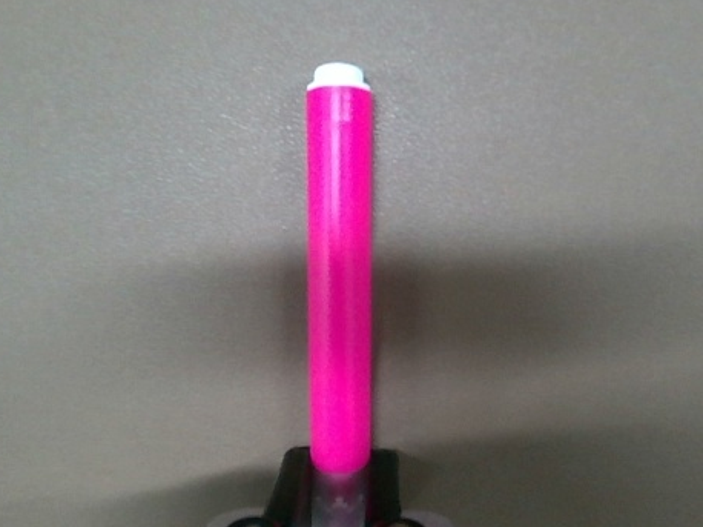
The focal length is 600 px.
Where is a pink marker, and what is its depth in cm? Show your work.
Pixel: (338, 96)
Edges: (339, 63), (339, 472)
Apparent span = 472 - 63 = 409 px
Physical span ~ 9.4 cm
Depth = focal length * physical span / apparent span = 600 * 9.4 / 409 = 13.8 cm
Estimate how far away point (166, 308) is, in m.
0.149
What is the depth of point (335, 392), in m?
0.137
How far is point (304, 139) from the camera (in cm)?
14.4
